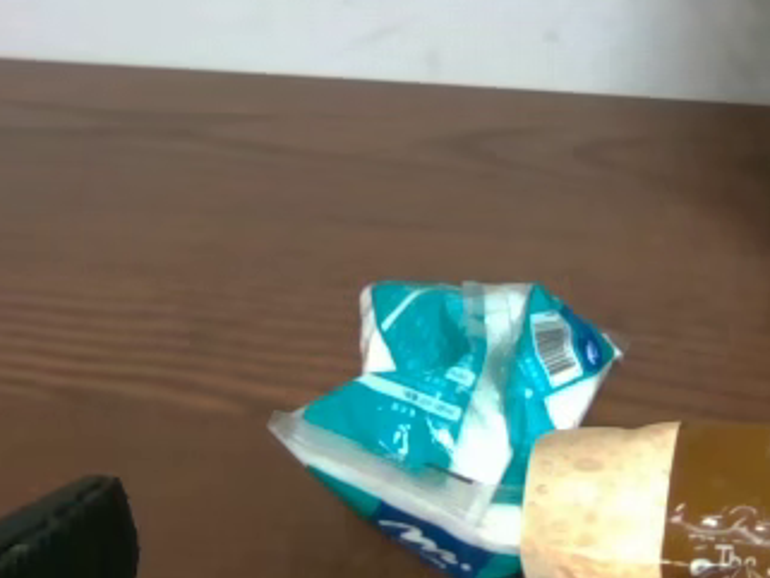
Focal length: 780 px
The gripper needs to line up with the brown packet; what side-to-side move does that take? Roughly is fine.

Best guess: 7 centimetres right.

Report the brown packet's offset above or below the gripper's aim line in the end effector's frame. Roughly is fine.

Go 10 centimetres down.

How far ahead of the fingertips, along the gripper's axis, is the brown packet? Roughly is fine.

The brown packet: 10 centimetres.

